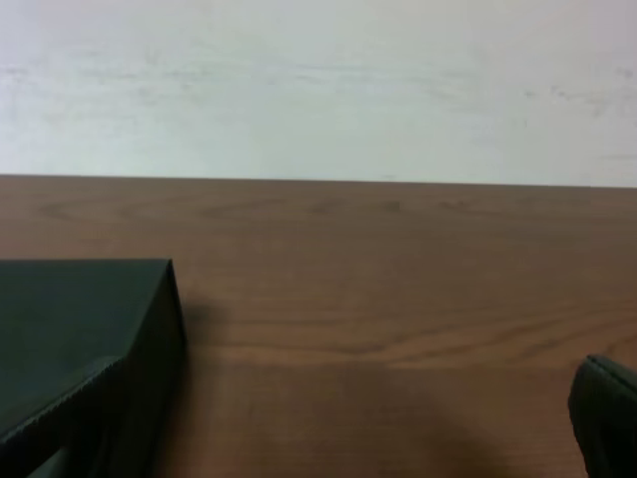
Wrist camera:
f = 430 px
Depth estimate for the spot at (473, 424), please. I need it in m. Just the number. 0.280
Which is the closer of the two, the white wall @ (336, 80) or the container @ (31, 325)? container
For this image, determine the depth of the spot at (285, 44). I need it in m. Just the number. 0.524
